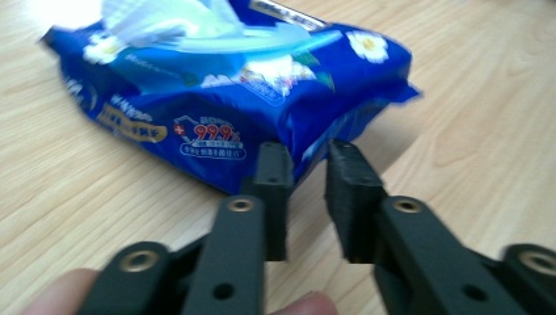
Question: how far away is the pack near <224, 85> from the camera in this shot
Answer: approx. 11.9 centimeters

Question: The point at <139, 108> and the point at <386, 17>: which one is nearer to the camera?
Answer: the point at <139, 108>

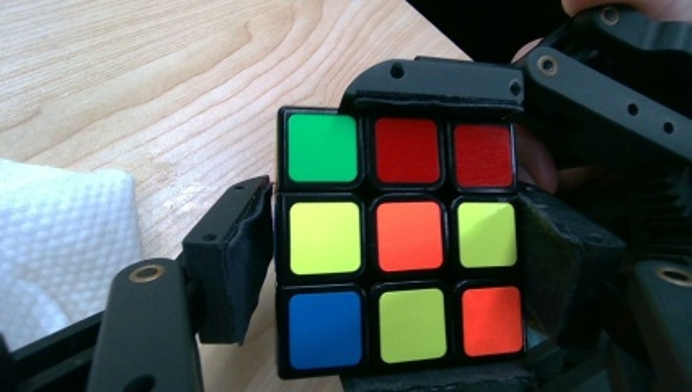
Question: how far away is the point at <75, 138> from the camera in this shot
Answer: approx. 15.2 centimeters

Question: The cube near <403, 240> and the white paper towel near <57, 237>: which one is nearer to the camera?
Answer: the cube

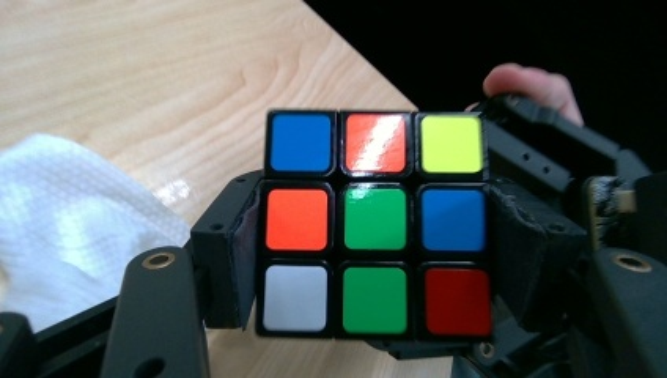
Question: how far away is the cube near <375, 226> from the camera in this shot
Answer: approx. 8.6 centimeters

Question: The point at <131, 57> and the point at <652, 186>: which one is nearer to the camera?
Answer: the point at <652, 186>

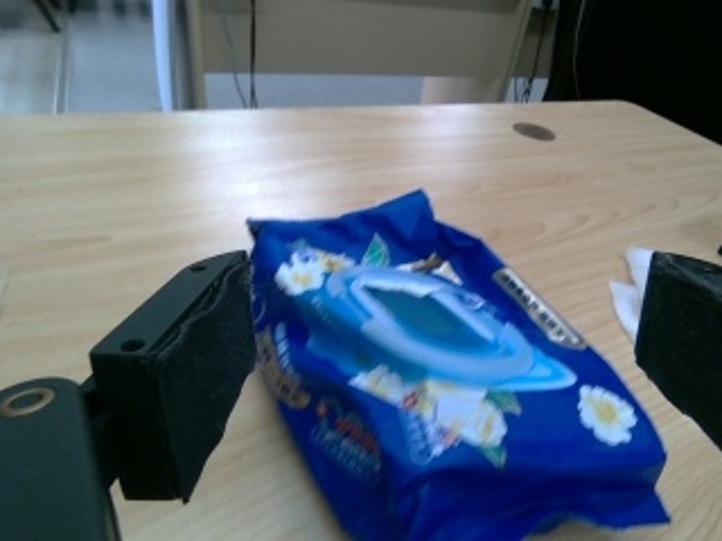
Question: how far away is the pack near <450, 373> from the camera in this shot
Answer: approx. 17.3 centimeters

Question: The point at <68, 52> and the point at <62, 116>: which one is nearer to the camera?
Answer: the point at <62, 116>

